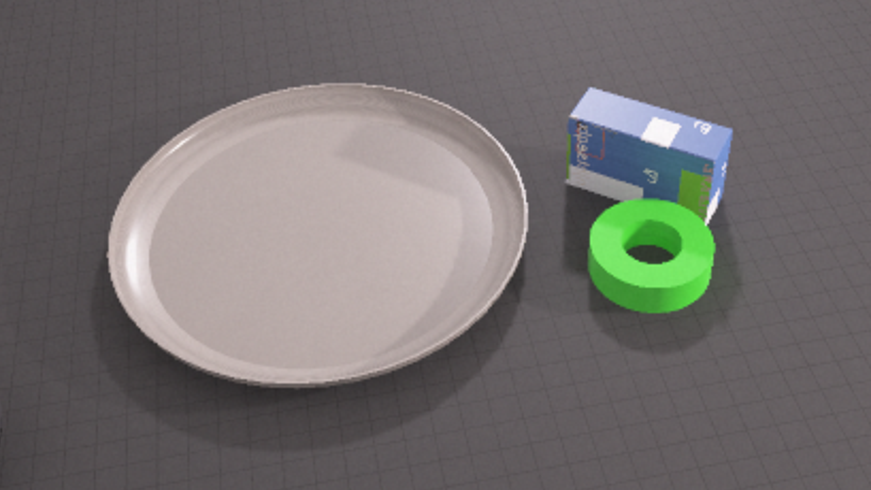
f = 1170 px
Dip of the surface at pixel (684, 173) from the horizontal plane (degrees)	90
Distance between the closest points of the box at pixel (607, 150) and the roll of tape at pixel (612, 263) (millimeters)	6
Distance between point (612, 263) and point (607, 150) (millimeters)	70
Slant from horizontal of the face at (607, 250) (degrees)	1
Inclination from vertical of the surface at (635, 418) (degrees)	90
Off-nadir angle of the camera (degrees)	44
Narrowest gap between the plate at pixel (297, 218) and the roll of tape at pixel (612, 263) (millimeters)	34
